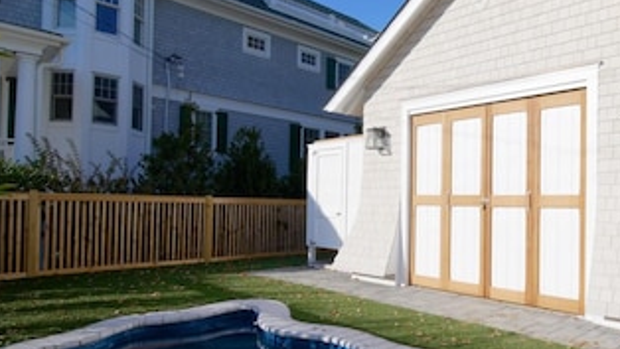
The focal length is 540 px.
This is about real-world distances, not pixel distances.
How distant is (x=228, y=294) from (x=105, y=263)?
340 cm

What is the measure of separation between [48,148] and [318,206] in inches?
225

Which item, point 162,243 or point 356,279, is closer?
point 356,279

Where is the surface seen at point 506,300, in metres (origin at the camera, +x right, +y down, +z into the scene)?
(2.53, 1.63, 6.57)

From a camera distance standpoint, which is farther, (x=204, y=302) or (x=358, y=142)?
(x=358, y=142)

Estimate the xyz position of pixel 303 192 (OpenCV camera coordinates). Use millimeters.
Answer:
(-93, 523, 15483)

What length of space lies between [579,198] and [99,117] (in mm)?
12004

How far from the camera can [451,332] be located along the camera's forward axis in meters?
5.31

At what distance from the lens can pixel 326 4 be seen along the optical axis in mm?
24178

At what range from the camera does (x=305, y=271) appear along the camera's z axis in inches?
397

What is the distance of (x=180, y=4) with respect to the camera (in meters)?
16.7

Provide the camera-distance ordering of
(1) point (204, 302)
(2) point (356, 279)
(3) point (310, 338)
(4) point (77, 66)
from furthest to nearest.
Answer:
(4) point (77, 66) → (2) point (356, 279) → (1) point (204, 302) → (3) point (310, 338)

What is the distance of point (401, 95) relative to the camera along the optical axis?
8.40 m

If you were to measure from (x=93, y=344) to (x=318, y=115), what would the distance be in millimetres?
14716

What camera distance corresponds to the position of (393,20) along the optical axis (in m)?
8.17

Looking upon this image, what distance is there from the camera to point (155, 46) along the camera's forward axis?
16.0 metres

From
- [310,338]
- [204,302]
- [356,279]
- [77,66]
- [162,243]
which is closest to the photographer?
[310,338]

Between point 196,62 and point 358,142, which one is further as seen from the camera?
point 196,62

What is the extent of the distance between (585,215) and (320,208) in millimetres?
6087

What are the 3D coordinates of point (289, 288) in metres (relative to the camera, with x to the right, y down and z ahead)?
(-0.26, 1.72, 8.24)

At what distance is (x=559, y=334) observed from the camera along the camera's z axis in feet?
16.5

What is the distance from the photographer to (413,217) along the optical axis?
802 cm

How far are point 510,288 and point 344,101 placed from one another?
4.47 m
